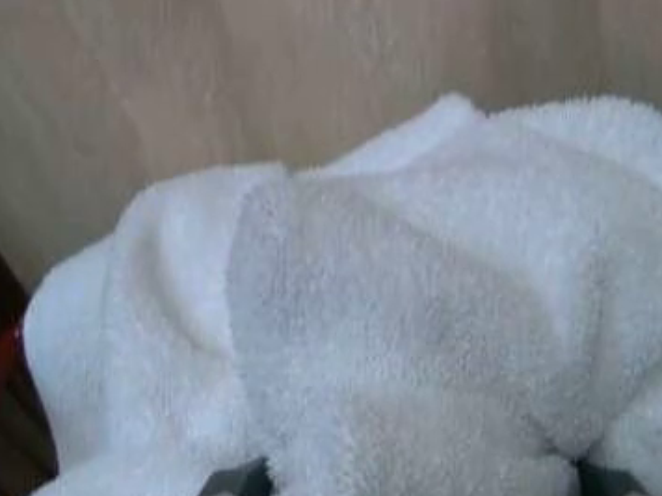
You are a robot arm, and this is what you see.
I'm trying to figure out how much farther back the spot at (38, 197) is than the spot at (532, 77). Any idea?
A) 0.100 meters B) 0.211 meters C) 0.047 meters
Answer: C
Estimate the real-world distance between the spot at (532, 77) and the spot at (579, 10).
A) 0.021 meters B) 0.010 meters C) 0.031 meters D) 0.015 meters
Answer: C
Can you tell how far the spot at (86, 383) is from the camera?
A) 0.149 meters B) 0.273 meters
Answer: B
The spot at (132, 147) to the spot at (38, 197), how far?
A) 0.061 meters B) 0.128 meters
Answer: A
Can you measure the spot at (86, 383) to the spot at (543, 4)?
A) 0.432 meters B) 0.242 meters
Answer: B
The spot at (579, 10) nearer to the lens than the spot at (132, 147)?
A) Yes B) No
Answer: A
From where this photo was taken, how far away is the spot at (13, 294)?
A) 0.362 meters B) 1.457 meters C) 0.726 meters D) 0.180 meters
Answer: A
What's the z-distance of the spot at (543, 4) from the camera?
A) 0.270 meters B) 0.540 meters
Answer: A
